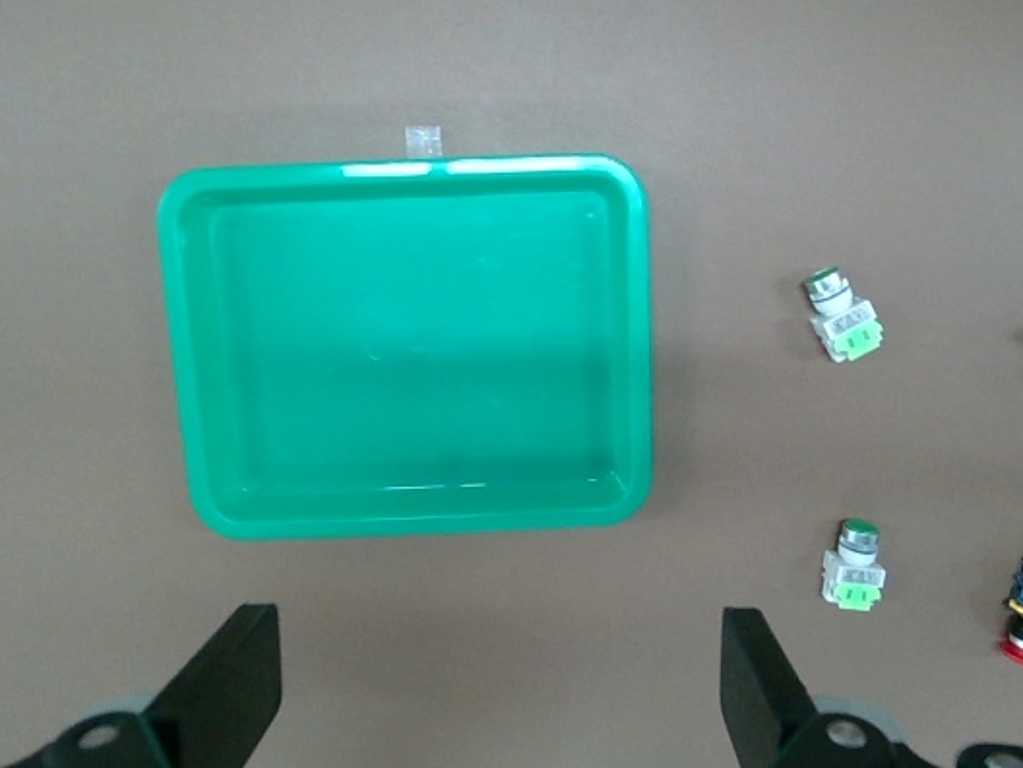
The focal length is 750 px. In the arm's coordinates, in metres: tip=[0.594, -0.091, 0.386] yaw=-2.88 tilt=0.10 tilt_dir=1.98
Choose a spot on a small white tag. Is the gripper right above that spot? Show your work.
Small white tag: pixel (423, 138)
Spot straight below the gripper: (527, 324)
Offset right in the picture: about -0.070 m
Offset up in the picture: about 0.135 m
Picture right, in the arm's axes = (cos(yaw), sin(yaw)) = (cos(-2.88), sin(-2.88)) = (-0.966, -0.259)
Picture up, in the arm's axes = (-sin(yaw), cos(yaw)) = (0.259, -0.966)
Move = offset right * picture right + offset up * picture up = -0.070 * (-0.966, -0.259) + 0.135 * (0.259, -0.966) = (0.103, -0.112) m
Target = tip + move = (0.594, -0.091) + (0.103, -0.112) = (0.697, -0.203) m
Length of the move = sqrt(0.103^2 + (-0.112)^2) = 0.152 m
Lined up (within 0.02 m)? 0.152 >= 0.02, so no
